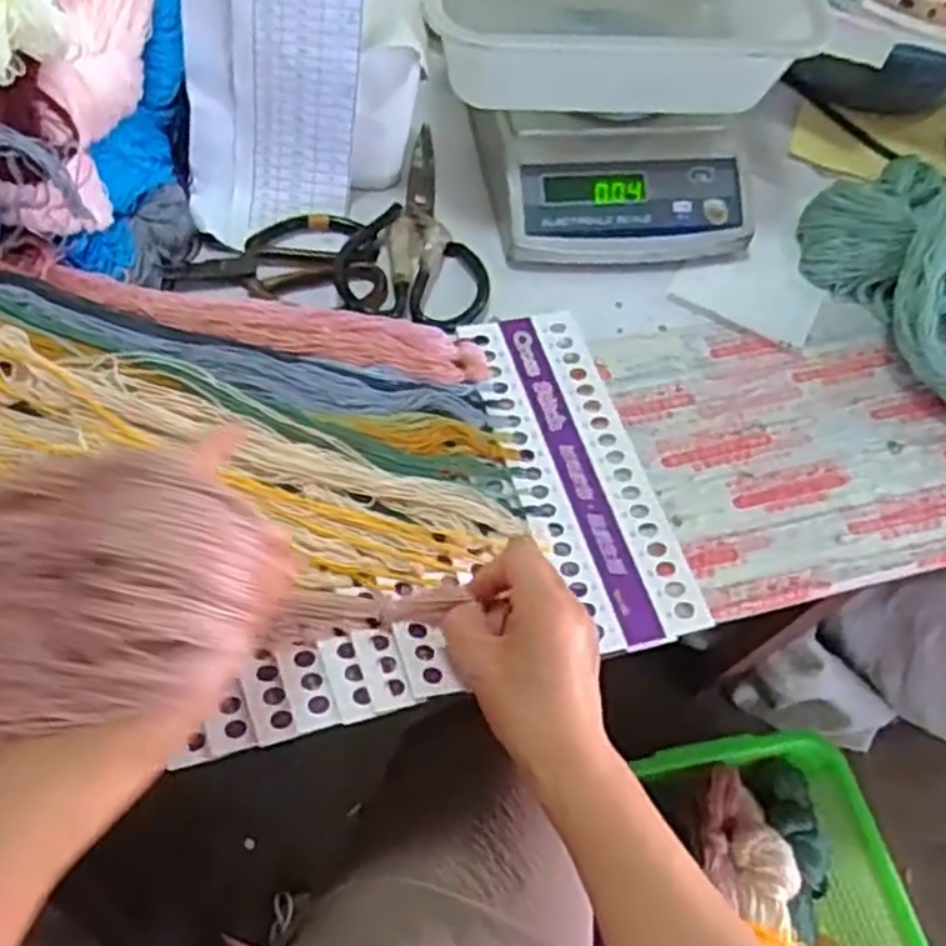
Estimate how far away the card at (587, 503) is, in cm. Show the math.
Edge pixels: (500, 320), (653, 647)
Real span ≈ 23.0 cm
Span in the image = √((653 − 500)² + (647 − 320)²) = 361 px
Focal length ≈ 850 px
Depth = focal length × real span ÷ span in the image = 850 × 23.0 ÷ 361 = 54.2 cm
